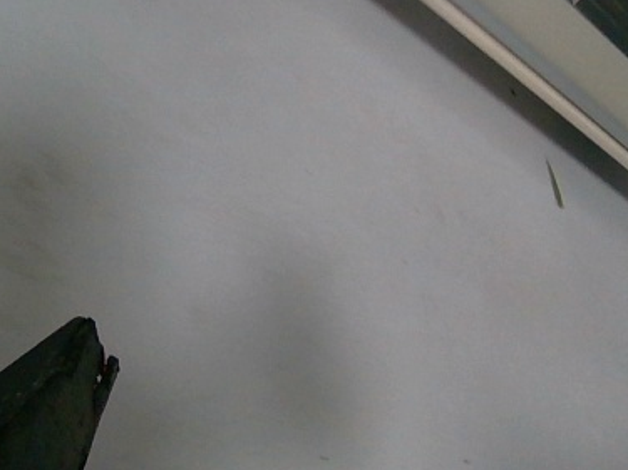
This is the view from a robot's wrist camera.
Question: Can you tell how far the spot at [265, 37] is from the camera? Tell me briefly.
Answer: Around 26.1 centimeters.

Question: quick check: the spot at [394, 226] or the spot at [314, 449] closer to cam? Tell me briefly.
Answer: The closer one is the spot at [314, 449].

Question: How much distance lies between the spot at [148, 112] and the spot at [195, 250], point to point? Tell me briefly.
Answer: Just about 4.7 centimeters.

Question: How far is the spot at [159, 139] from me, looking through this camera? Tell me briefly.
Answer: That's 21.2 centimeters.

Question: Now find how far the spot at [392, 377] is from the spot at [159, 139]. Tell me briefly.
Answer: I'd say 11.5 centimeters.

